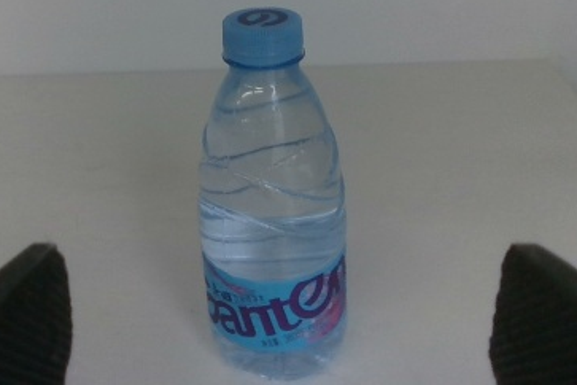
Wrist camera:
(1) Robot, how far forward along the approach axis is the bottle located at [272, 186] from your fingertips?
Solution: About 5.7 in.
